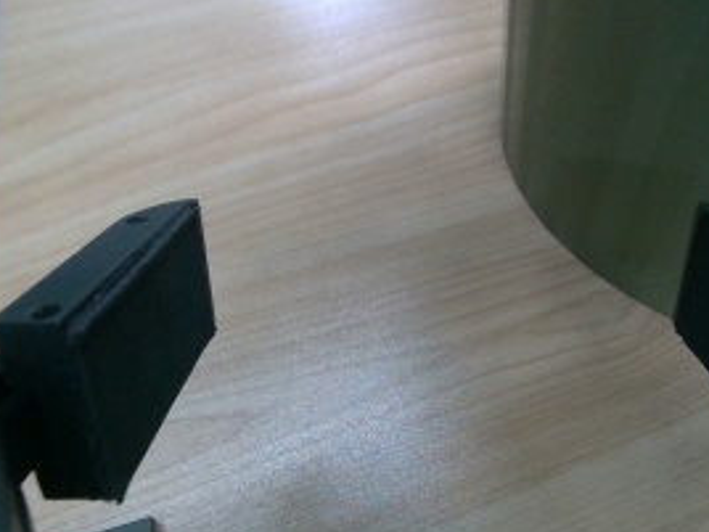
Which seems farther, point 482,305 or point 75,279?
point 482,305

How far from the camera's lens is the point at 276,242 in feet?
0.59

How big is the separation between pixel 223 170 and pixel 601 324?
0.13 metres

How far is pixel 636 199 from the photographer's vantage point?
0.13 m

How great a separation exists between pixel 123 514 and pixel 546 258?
0.423 ft

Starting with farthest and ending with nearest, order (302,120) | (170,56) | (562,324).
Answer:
1. (170,56)
2. (302,120)
3. (562,324)

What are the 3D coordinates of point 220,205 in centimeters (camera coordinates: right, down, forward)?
(-4.3, -2.0, 19.2)

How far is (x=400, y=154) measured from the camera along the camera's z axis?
7.77 inches

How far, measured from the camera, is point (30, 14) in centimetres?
26.6

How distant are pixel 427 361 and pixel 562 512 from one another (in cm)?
4.9

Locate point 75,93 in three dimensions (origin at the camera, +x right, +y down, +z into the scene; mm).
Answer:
(-108, -67, 232)

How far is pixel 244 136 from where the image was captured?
210mm

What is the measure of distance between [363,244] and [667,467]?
3.99 inches

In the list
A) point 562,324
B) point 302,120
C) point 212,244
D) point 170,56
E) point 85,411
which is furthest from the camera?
point 170,56

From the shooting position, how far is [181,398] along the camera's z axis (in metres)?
0.15

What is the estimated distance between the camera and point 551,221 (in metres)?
0.17

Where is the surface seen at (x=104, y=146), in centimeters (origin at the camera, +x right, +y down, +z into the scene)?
(-8.8, -4.3, 21.3)

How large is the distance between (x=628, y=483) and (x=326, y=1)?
8.78 inches

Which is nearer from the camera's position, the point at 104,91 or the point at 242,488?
the point at 242,488

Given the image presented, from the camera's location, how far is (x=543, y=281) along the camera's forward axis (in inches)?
6.43

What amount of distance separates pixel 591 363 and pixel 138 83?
0.20m

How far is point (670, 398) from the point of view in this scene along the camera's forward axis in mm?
140
